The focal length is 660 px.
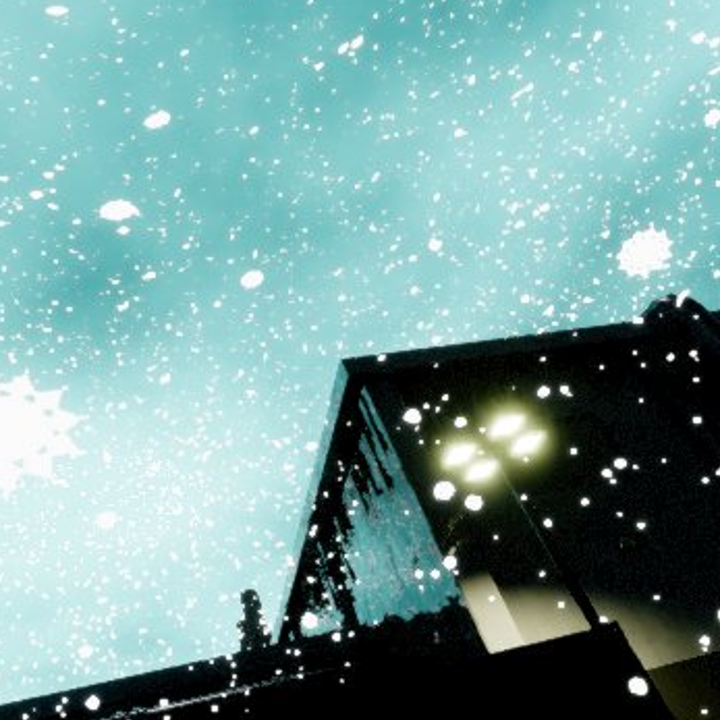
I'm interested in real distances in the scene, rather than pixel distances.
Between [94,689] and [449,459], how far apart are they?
51.9 feet

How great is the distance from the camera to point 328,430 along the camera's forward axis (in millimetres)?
23422

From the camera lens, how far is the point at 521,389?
23.6 metres

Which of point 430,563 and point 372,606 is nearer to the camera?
point 430,563

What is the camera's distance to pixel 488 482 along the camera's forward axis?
67.1 ft

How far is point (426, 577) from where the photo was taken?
65.9 feet

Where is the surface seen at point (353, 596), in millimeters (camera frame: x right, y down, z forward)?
(-327, 9681, 26487)

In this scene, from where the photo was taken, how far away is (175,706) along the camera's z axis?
21433 millimetres

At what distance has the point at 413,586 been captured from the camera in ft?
68.9

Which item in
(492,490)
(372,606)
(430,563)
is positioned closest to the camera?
(430,563)

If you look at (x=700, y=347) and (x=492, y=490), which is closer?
(x=492, y=490)

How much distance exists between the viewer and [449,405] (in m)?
22.3

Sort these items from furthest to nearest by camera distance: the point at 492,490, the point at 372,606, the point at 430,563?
the point at 372,606
the point at 492,490
the point at 430,563

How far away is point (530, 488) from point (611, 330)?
7377 mm

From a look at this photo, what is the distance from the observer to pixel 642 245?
2103mm

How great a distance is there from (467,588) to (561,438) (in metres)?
7.15

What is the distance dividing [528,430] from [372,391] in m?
6.11

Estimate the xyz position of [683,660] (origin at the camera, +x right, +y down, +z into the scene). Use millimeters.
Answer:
(7990, 7680, 17675)

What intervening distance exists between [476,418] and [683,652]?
830 cm

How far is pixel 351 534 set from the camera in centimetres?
2575

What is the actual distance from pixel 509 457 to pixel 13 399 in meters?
21.5

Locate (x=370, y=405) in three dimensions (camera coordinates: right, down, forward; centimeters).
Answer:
(23, 156, 2135)

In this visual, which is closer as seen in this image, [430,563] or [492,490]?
[430,563]
